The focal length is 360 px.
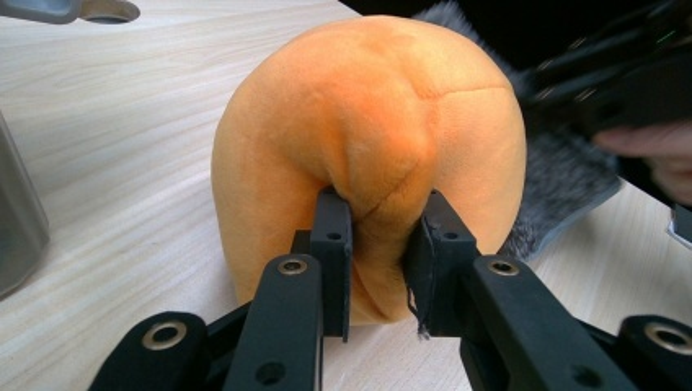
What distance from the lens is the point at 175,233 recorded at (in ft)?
0.566

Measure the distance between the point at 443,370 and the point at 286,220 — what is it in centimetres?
11.4

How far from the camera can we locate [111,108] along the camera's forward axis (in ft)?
0.710

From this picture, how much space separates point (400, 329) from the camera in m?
0.171

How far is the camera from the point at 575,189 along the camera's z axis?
203 mm

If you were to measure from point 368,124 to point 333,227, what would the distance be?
0.025m

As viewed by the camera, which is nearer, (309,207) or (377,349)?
(309,207)

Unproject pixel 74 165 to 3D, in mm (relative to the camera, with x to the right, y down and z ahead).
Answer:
(-141, -16, 183)

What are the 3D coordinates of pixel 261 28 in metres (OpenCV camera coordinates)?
(-0.080, -0.159, 0.334)

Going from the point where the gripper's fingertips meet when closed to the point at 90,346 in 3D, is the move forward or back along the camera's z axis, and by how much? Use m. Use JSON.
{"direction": "forward", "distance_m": 0.020}

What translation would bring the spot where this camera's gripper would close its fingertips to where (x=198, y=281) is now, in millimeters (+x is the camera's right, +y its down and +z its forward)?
(-77, 31, 47)

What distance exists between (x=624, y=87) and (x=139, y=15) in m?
0.343

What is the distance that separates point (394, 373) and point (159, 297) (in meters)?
0.107

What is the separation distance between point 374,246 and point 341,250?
2.0 centimetres

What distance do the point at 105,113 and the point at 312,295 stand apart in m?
0.215

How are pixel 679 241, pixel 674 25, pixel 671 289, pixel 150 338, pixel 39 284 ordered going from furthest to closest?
1. pixel 679 241
2. pixel 671 289
3. pixel 674 25
4. pixel 39 284
5. pixel 150 338

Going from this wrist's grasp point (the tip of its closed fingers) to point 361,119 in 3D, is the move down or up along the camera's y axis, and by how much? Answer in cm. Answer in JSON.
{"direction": "up", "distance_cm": 2.6}

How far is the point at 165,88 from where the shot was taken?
0.241 metres

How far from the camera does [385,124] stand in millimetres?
79

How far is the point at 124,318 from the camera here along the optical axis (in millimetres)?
142

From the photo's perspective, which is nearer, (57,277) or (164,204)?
(57,277)

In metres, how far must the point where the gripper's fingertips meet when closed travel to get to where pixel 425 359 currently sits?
0.090

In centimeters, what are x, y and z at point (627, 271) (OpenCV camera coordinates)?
(19.4, 5.2, 24.2)

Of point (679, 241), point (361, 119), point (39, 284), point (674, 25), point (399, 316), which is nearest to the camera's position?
point (361, 119)

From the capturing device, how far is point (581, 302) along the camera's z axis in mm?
212

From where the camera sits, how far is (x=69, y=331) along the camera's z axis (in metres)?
0.134

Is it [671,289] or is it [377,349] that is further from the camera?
[671,289]
